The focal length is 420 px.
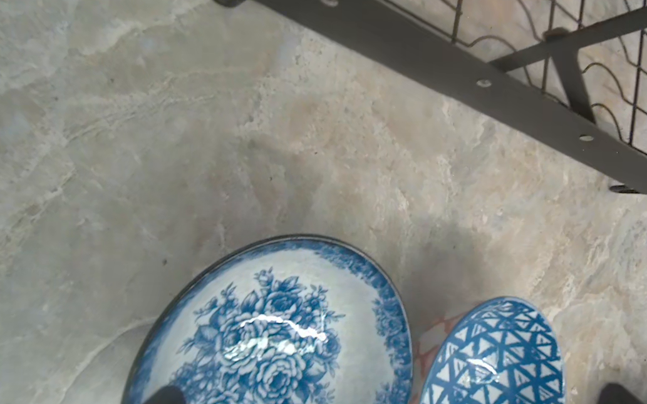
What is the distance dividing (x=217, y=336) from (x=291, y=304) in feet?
0.12

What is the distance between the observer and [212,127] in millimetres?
220

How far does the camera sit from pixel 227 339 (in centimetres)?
21.4

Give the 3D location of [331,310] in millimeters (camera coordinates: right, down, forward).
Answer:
(6, 52, 226)

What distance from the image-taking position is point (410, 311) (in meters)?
0.27

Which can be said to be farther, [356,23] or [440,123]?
[440,123]

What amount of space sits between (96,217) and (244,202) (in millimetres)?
62

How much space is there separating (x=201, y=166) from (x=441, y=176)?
0.494 ft

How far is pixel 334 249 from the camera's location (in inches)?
7.36

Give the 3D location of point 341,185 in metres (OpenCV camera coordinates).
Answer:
(0.012, -0.009, 0.249)

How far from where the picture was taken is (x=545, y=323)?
0.790 ft

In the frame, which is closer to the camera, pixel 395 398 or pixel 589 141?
pixel 395 398

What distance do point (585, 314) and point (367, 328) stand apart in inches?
9.64

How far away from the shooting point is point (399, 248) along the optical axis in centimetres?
26.5

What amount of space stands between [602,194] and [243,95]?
329mm

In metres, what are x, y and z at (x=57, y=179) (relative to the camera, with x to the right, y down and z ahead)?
(-0.108, -0.010, 0.197)

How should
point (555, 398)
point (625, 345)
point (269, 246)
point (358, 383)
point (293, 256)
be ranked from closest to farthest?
point (269, 246) → point (293, 256) → point (358, 383) → point (555, 398) → point (625, 345)

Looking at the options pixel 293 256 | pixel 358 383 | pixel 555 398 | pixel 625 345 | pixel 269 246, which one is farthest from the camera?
pixel 625 345

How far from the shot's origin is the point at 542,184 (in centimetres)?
32.0

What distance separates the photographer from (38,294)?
0.642 feet

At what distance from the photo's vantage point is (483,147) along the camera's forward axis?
29.3cm

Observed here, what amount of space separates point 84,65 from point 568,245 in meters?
0.35

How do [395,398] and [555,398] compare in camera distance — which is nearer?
[395,398]
